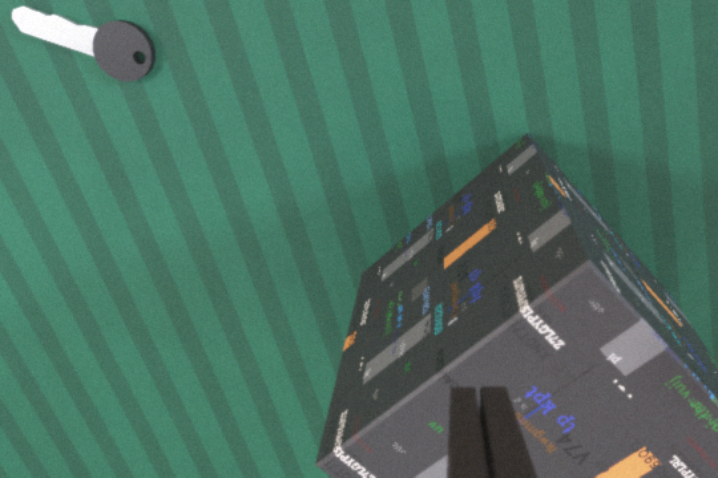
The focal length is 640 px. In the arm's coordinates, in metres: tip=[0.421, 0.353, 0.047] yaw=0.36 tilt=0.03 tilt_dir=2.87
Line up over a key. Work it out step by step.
Key: pixel (96, 41)
Spot straight below the gripper: (456, 160)
Error right in the picture ≈ -0.111 m
Error up in the picture ≈ 0.039 m
Picture right, in the arm's axes = (cos(yaw), sin(yaw)) = (cos(0.36), sin(0.36)) = (0.936, 0.352)
Picture up, in the arm's axes = (-sin(yaw), cos(yaw)) = (-0.352, 0.936)
Move = error right × picture right + error up × picture up = -0.111 × (0.936, 0.352) + 0.039 × (-0.352, 0.936) = (-0.118, -0.003) m
Target = tip + move = (0.421, 0.353) + (-0.118, -0.003) = (0.303, 0.350) m
Length of the move = √((-0.118)² + (-0.003)²) = 0.118 m
Lined up to begin with (within 0.02 m)? 0.118 ≥ 0.02, so no
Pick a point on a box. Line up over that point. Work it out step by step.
Box: pixel (536, 337)
Spot straight below the gripper: (456, 160)
Error right in the picture ≈ 0.014 m
Error up in the picture ≈ -0.008 m
Picture right, in the arm's axes = (cos(yaw), sin(yaw)) = (cos(0.36), sin(0.36)) = (0.936, 0.352)
Picture up, in the arm's axes = (-sin(yaw), cos(yaw)) = (-0.352, 0.936)
Move = error right × picture right + error up × picture up = 0.014 × (0.936, 0.352) + (-0.008) × (-0.352, 0.936) = (0.016, -0.003) m
Target = tip + move = (0.421, 0.353) + (0.016, -0.003) = (0.437, 0.350) m
Length of the move = √(0.016² + (-0.003)²) = 0.016 m
Lined up to begin with (within 0.02 m)? 0.016 < 0.02, so yes
